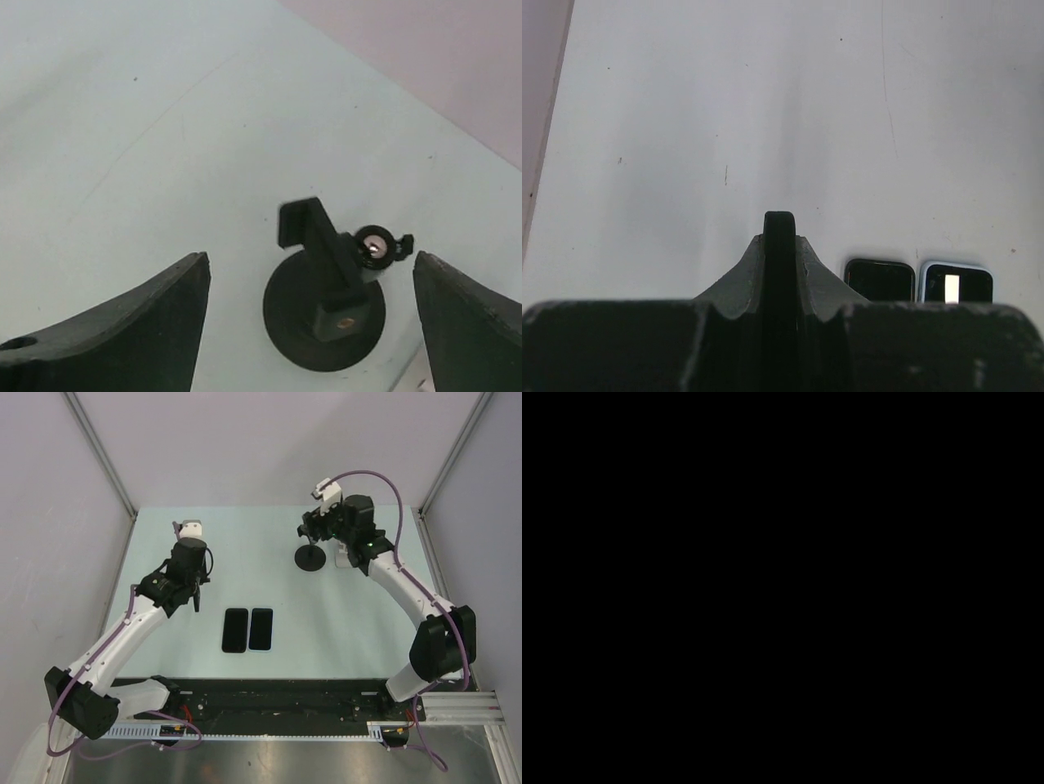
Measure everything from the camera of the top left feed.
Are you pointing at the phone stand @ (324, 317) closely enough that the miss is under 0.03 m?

No

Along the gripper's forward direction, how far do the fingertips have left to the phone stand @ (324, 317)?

14 mm

